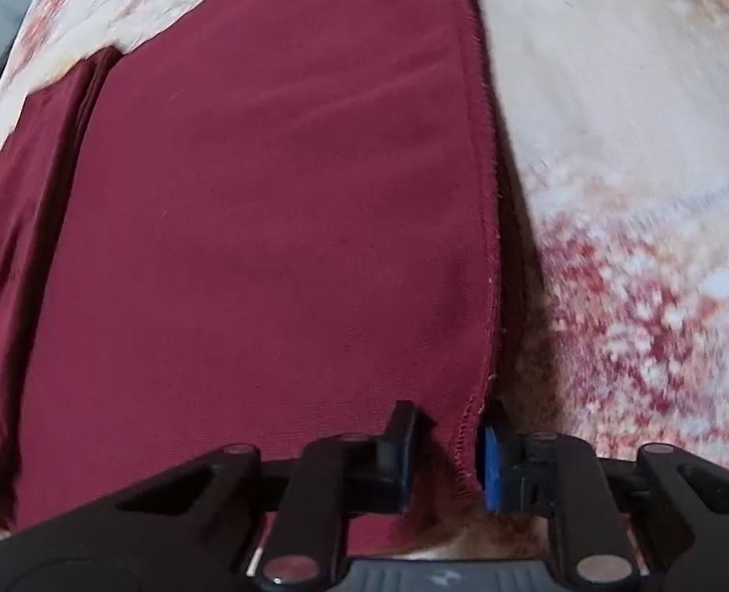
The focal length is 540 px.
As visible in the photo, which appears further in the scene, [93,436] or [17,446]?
[17,446]

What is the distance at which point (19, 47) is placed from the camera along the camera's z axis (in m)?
0.67

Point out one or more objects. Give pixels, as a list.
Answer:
- dark red sweater (270, 233)

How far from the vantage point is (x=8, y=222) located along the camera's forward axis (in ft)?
1.24

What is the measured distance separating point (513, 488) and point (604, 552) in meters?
0.04

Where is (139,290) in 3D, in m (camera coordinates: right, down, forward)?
(-0.112, -0.002, 0.251)

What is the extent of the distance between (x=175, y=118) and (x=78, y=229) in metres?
0.10

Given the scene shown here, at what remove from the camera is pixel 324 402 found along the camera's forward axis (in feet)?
0.56

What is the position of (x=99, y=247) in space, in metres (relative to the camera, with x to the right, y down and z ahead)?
(-0.156, -0.027, 0.287)

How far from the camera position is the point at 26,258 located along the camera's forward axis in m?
0.33

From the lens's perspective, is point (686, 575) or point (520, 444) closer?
point (686, 575)

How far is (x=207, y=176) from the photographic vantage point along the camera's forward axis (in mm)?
256

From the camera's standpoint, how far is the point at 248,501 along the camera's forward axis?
85 millimetres

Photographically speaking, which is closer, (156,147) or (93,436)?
(93,436)

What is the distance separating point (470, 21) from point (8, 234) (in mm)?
382

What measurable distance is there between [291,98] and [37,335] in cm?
21.7

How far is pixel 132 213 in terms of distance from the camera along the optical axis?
0.28 metres

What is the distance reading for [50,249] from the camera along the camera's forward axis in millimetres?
337
